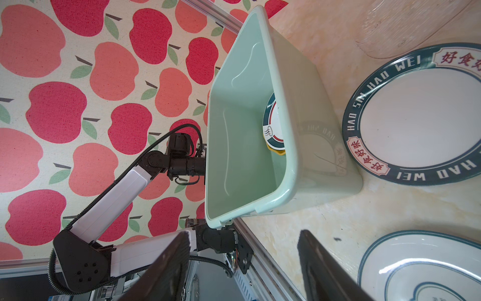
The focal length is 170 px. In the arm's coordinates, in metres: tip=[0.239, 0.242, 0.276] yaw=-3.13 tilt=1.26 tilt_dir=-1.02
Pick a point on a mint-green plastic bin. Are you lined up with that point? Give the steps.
Mint-green plastic bin: pixel (313, 174)
Where the gripper would land, going straight down: (406, 237)
Offset right in the image: about -0.021 m
Offset up in the image: about 0.060 m
Image right, in the arm's axes = (cos(yaw), sin(yaw)) = (cos(-3.13), sin(-3.13)) = (-1.000, -0.012)
Image up, in the arm's axes = (-sin(yaw), cos(yaw)) = (0.012, -1.000)
Move = offset right * image right + offset up * image up = -0.021 * (-1.000, -0.012) + 0.060 * (0.012, -1.000) = (0.022, -0.060) m
New position = tip + move = (0.239, 0.242) + (0.022, -0.060) = (0.261, 0.182) m
Length of the move = sqrt(0.022^2 + (-0.060)^2) = 0.064 m
Lined up (within 0.02 m)? 0.064 >= 0.02, so no
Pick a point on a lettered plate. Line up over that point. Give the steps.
Lettered plate: pixel (411, 121)
Where the gripper would land, going straight down: (406, 237)
Offset right in the image: about 0.055 m
Offset up in the image: about 0.135 m
Image right, in the arm's axes = (cos(yaw), sin(yaw)) = (cos(-3.13), sin(-3.13)) = (-1.000, -0.012)
Image up, in the arm's axes = (-sin(yaw), cos(yaw)) = (0.012, -1.000)
Move = offset right * image right + offset up * image up = 0.055 * (-1.000, -0.012) + 0.135 * (0.012, -1.000) = (-0.053, -0.136) m
New position = tip + move = (0.239, 0.242) + (-0.053, -0.136) = (0.186, 0.106) m
Length of the move = sqrt((-0.053)^2 + (-0.136)^2) = 0.146 m
Lined up before moving (within 0.02 m)? 0.146 >= 0.02, so no
